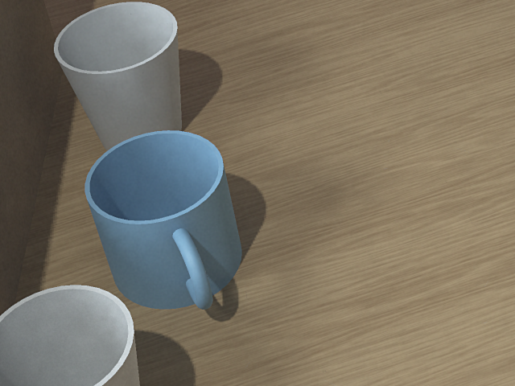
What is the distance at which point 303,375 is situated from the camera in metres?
0.651

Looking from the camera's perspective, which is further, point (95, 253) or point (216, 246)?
point (95, 253)

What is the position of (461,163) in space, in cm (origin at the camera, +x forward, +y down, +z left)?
(77.1, -2.1, -14.4)

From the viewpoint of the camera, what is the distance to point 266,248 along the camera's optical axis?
73.6 centimetres

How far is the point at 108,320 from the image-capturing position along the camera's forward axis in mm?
613

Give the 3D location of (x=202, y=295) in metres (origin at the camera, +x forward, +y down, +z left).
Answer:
(0.652, 0.061, 0.033)

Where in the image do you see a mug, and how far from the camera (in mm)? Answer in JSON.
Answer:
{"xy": [165, 244], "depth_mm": 668}

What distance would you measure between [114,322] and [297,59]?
35.6 cm

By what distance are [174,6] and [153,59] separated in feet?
0.755

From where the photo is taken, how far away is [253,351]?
0.671m

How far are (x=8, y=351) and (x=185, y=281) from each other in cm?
13.0

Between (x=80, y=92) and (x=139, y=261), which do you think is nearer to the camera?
(x=139, y=261)

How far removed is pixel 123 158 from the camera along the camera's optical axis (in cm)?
72.3

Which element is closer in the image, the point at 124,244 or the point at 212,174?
the point at 124,244

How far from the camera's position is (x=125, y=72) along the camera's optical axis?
0.760 metres

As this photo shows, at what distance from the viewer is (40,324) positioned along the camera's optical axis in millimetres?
618

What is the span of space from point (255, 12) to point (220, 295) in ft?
1.096

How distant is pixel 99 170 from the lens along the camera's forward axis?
707 millimetres
